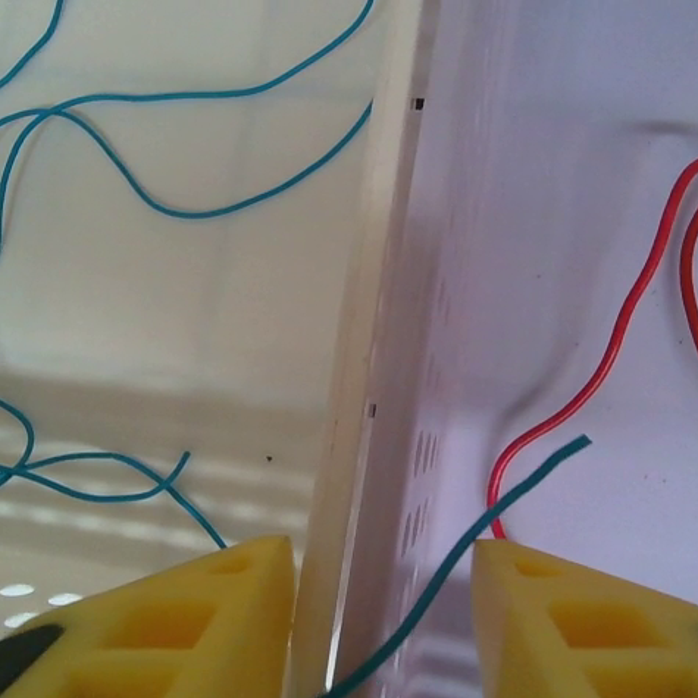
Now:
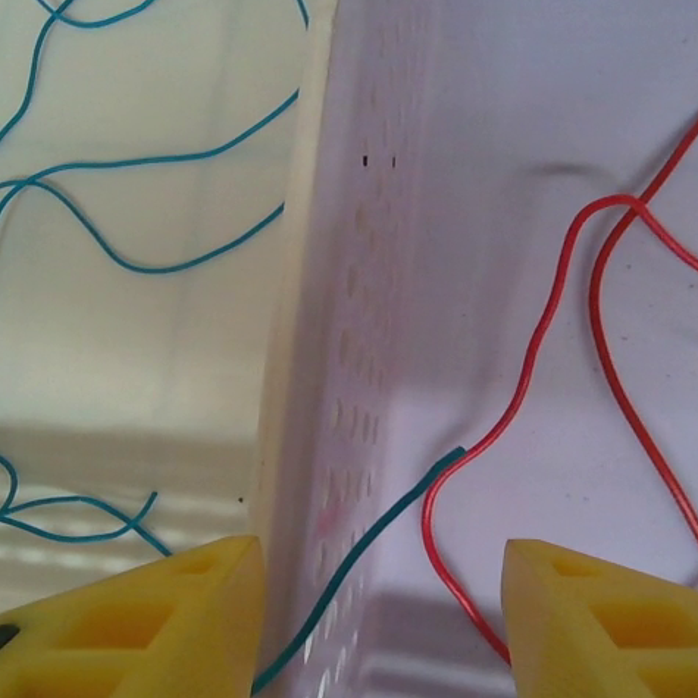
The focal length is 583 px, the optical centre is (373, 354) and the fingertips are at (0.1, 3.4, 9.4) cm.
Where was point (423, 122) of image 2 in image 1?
[504, 71]
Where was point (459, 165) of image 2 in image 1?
[542, 118]
